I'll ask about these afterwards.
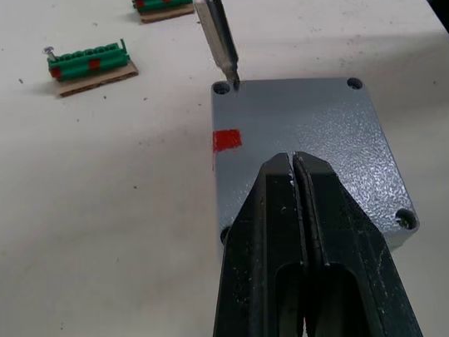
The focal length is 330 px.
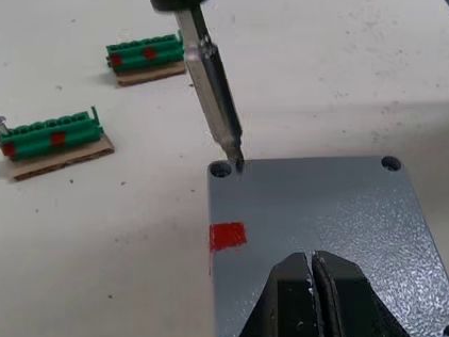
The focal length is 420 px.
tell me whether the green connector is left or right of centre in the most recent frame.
left
